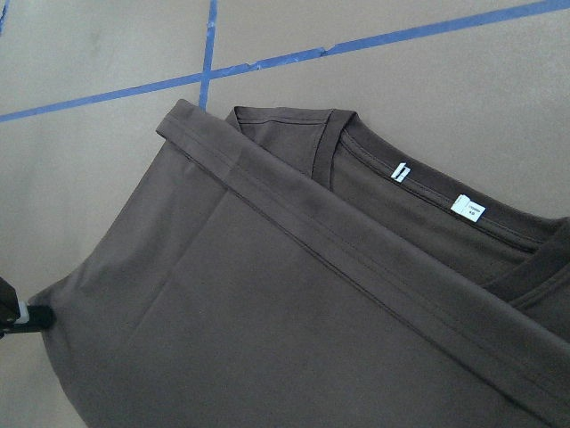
1. Which object has the greater depth, pixel <358, 239> or pixel <178, 275>?
Pixel <178, 275>.
2. whats closer to the camera pixel <546, 111> or pixel <198, 152>
Pixel <546, 111>.
3. If I'm looking through this camera, how far away is pixel <549, 311>? Roughly is fine.
25 centimetres.
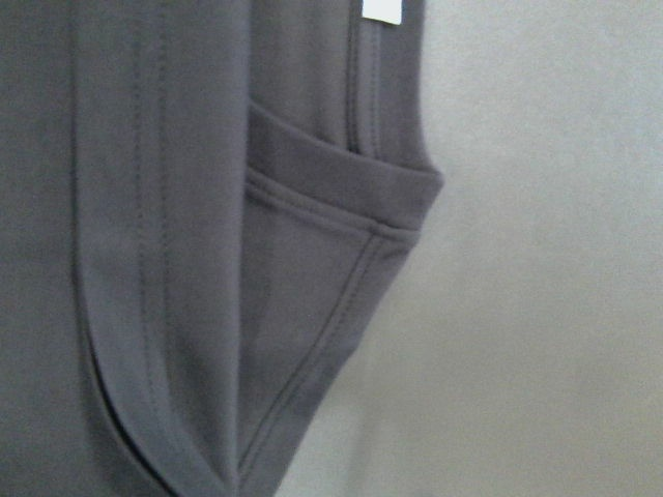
4. Which object has the greater depth, pixel <516, 64> or pixel <226, 214>?
Pixel <516, 64>.
5. If I'm looking through this camera, how far away is pixel <322, 90>? Roughly is fine.
14 centimetres.
